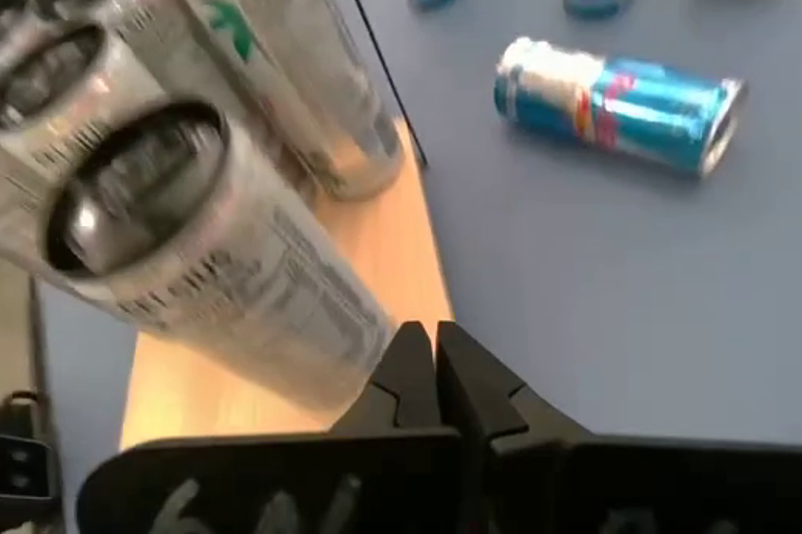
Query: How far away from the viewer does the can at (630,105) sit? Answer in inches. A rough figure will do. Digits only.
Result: 11
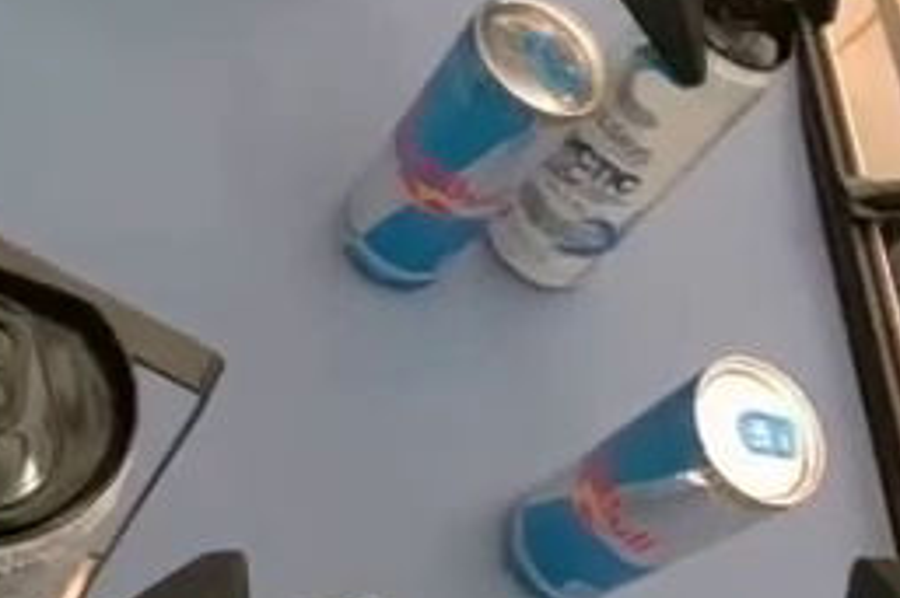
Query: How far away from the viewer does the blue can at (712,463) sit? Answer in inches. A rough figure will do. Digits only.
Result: 14
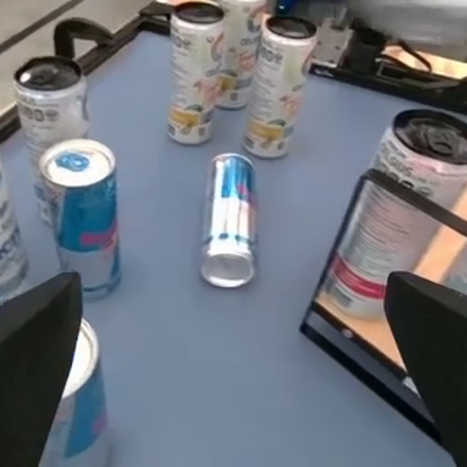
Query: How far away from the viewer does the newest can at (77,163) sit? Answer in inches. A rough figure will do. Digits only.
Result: 13
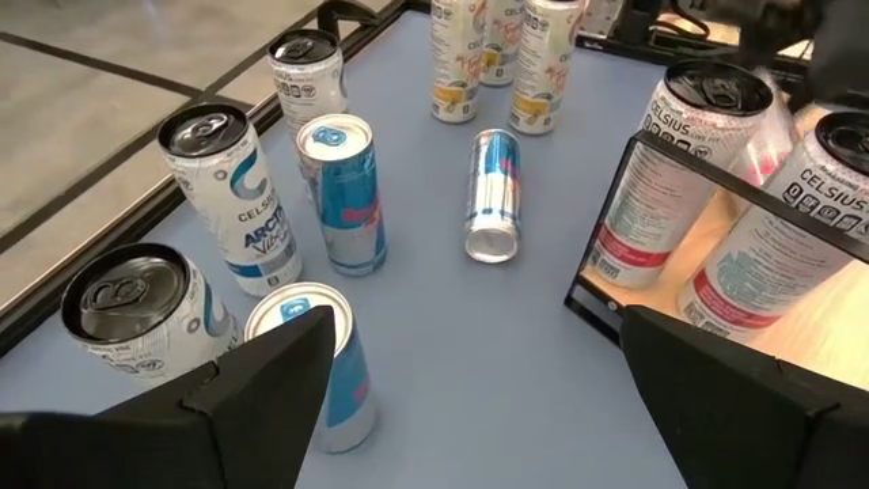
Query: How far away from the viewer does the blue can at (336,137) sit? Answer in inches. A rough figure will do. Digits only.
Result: 12
